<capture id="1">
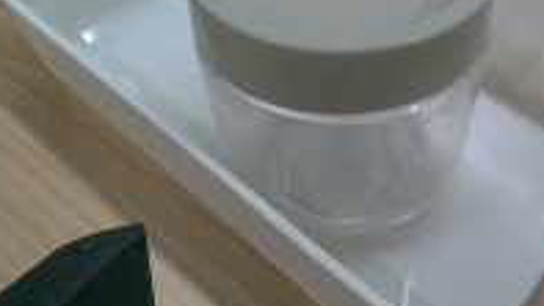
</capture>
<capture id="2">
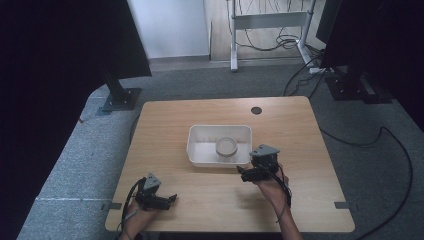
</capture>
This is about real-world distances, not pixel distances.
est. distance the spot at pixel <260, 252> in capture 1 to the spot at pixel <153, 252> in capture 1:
4 cm
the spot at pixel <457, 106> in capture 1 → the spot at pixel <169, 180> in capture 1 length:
11 cm
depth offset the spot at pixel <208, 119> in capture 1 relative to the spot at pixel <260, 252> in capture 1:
6 cm
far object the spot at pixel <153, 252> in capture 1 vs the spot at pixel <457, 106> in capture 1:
the spot at pixel <153, 252> in capture 1
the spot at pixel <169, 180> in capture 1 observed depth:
23 cm
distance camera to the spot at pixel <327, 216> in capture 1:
18 cm
